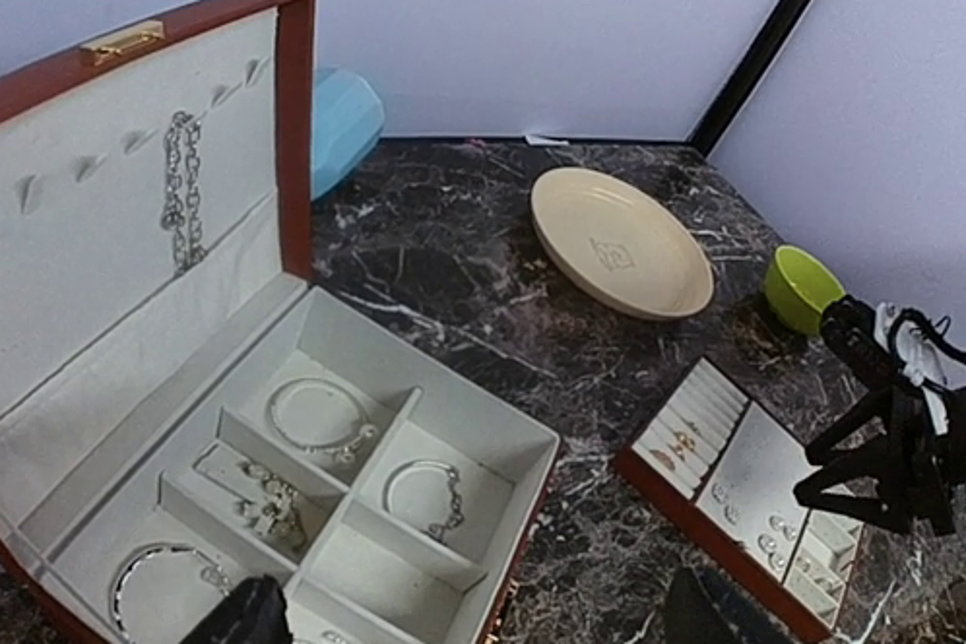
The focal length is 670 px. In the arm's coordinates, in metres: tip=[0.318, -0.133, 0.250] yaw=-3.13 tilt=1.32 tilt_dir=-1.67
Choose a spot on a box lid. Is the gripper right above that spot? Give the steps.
Box lid: pixel (26, 307)
Going straight down, the gripper lands: below the image
Gap right in the image ≈ -0.132 m
Gap up in the image ≈ 0.107 m
Image right, in the arm's axes = (cos(yaw), sin(yaw)) = (cos(-3.13), sin(-3.13)) = (-1.000, -0.012)
Image up, in the arm's axes = (-sin(yaw), cos(yaw)) = (0.012, -1.000)
Move = gap right × image right + gap up × image up = -0.132 × (-1.000, -0.012) + 0.107 × (0.012, -1.000) = (0.133, -0.105) m
New position = tip + move = (0.318, -0.133) + (0.133, -0.105) = (0.451, -0.238) m
Length of the move = √(0.133² + (-0.105)²) = 0.169 m
Lined up (within 0.02 m)? 0.169 ≥ 0.02, so no
